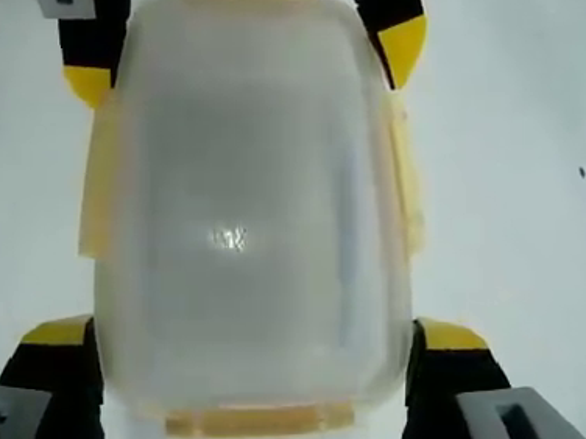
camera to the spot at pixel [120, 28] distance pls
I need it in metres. 0.091 m.
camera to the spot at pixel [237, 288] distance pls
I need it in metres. 0.125 m.
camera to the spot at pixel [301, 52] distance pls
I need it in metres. 0.140 m.
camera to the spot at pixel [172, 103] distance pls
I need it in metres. 0.129 m.
